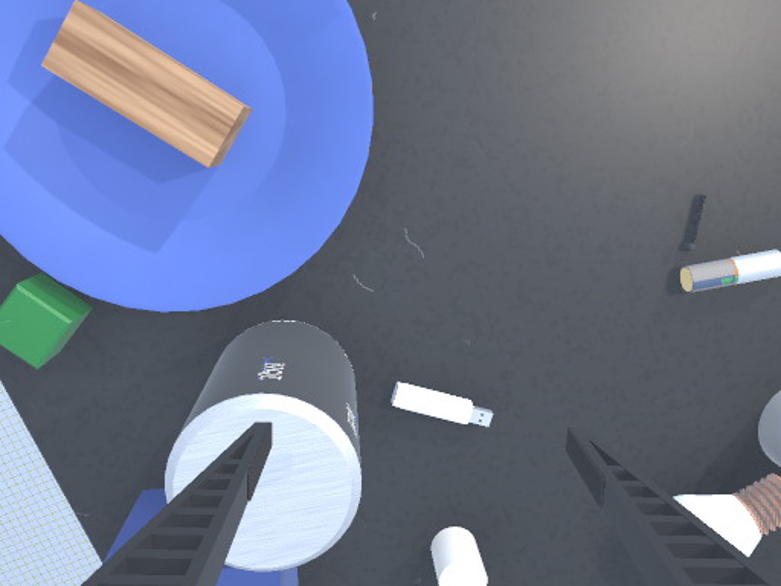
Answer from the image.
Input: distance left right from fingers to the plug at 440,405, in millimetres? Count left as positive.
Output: -20
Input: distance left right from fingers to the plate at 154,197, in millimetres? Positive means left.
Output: 121
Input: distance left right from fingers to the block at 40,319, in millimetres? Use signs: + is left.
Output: 168
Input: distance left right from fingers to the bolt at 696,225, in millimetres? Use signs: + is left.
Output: -153
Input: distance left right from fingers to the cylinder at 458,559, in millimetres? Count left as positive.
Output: -30
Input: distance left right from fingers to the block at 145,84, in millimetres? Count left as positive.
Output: 111
